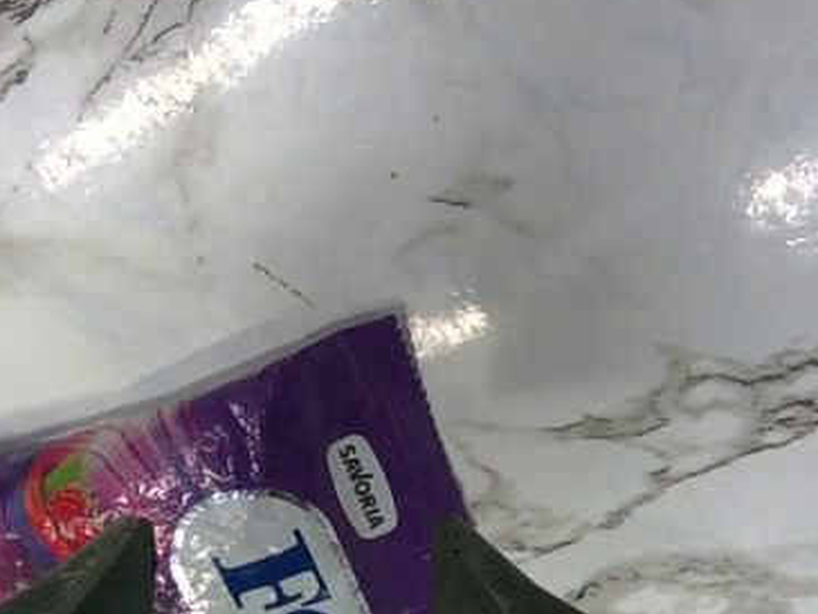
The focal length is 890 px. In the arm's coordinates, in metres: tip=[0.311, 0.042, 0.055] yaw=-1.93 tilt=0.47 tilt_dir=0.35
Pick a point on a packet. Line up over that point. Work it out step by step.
Packet: pixel (297, 484)
Going straight down, the gripper lands at: (332, 465)
Offset right in the picture ≈ -0.006 m
Offset up in the picture ≈ -0.003 m
Picture right, in the arm's axes = (cos(yaw), sin(yaw)) = (cos(-1.93), sin(-1.93)) = (-0.352, -0.936)
Picture up, in the arm's axes = (-sin(yaw), cos(yaw)) = (0.936, -0.352)
Move = offset right × picture right + offset up × picture up = -0.006 × (-0.352, -0.936) + (-0.003) × (0.936, -0.352) = (-0.001, 0.007) m
Goal = tip + move = (0.311, 0.042) + (-0.001, 0.007) = (0.310, 0.049) m
Length of the move = √((-0.001)² + 0.007²) = 0.007 m
Lined up to begin with (within 0.02 m)? 0.007 < 0.02, so yes
